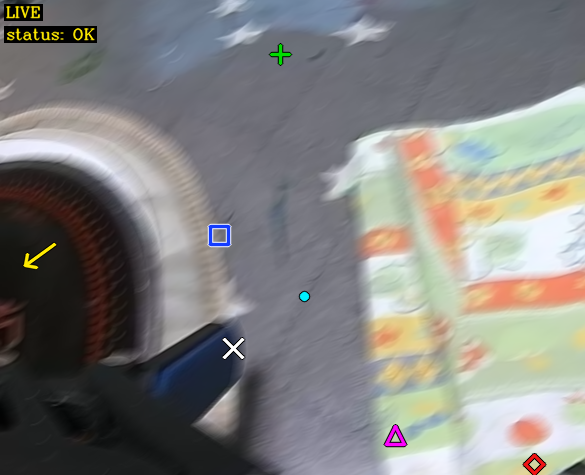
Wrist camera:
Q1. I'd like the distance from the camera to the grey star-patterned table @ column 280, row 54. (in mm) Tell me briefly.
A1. The camera is 295 millimetres from the grey star-patterned table @ column 280, row 54.

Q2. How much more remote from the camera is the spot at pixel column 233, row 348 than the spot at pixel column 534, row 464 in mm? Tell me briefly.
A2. By about 22 millimetres.

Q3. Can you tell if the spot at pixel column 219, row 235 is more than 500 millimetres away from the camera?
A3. no

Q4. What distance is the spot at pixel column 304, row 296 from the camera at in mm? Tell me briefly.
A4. It's 192 millimetres away.

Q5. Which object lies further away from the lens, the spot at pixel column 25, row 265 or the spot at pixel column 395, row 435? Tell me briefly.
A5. The spot at pixel column 25, row 265 sits farther back.

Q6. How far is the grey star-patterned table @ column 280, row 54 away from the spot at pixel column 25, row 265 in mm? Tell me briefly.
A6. roughly 173 millimetres

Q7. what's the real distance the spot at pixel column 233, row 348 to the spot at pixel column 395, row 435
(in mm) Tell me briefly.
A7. I'd say 51 millimetres.

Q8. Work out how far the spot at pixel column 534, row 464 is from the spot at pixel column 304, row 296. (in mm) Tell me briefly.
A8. That's roughly 97 millimetres.

